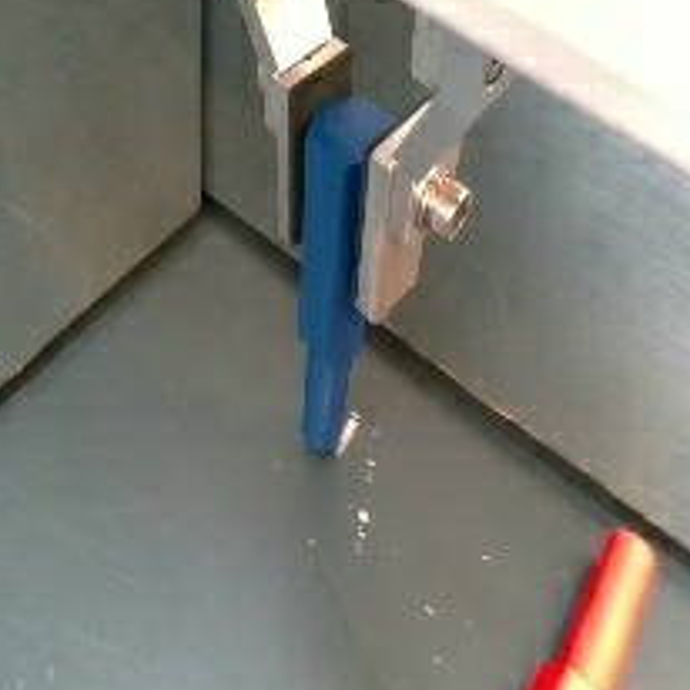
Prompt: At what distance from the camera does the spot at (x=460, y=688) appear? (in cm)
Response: 16.4 cm

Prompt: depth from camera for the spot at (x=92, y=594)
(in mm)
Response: 170 mm

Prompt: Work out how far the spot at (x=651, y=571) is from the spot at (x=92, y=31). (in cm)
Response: 27.4 cm

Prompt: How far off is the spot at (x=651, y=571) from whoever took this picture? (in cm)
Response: 17.1 cm

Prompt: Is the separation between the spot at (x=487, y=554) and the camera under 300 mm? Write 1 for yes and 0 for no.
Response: 1

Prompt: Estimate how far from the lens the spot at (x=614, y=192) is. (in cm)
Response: 19.6 cm

